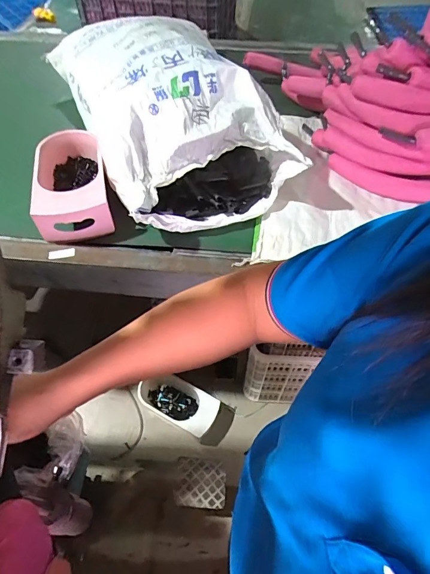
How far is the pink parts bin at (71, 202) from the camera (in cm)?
86.0
